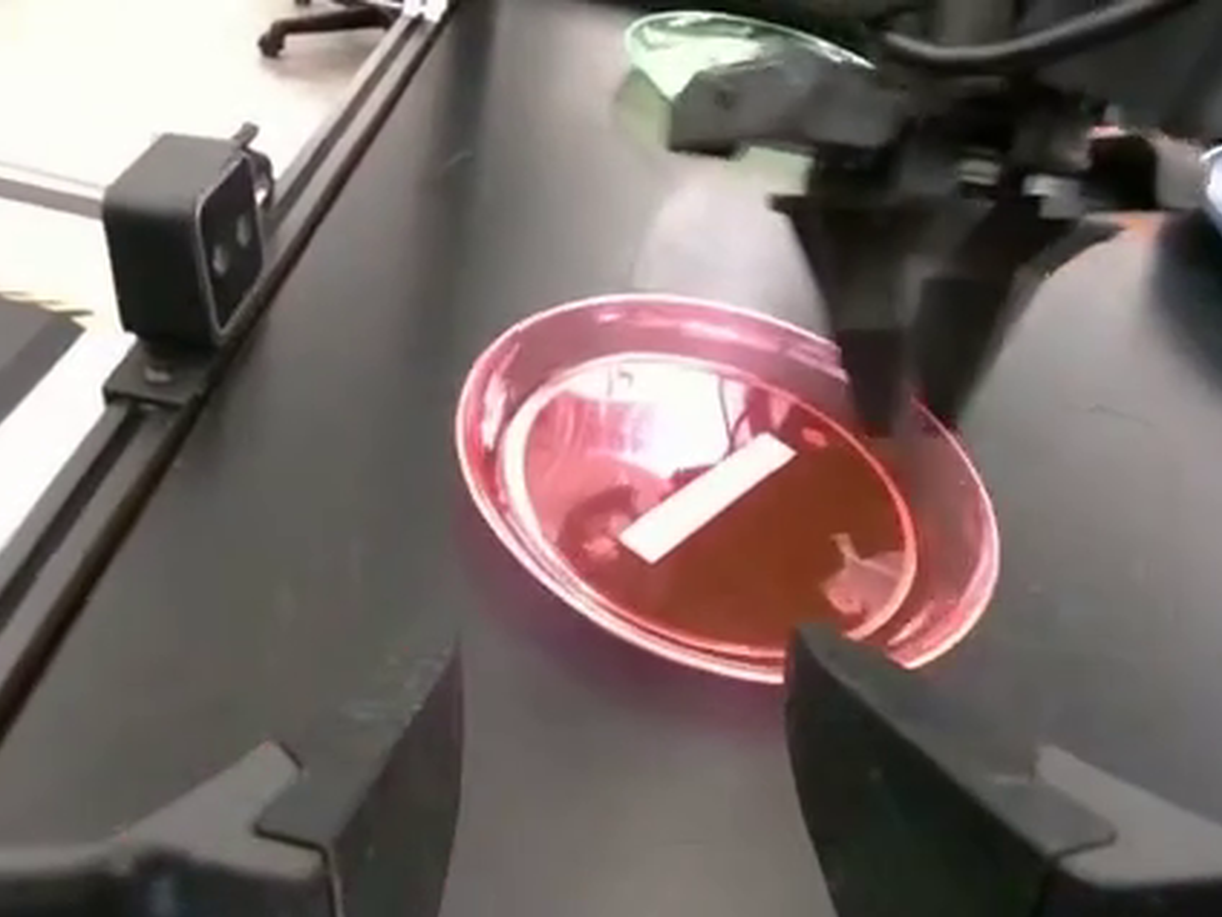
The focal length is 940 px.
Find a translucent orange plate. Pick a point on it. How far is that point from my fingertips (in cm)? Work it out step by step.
Where the fingertips would meet: at (639, 683), depth ≈ 10.9 cm
Translucent orange plate: at (687, 491), depth ≈ 28.6 cm
Forward = object depth - fingertip depth = 28.6 - 10.9 = 17.7 cm
Right of the fingertips ≈ 3.2 cm
Down from the fingertips ≈ -2.8 cm
Total distance = √(forward² + right² + down²) = √(17.7² + 3.2² + (-2.8)²) = 18.2 cm
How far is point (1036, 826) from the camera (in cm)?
6.2
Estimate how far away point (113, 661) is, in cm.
22.1
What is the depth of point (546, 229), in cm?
38.7
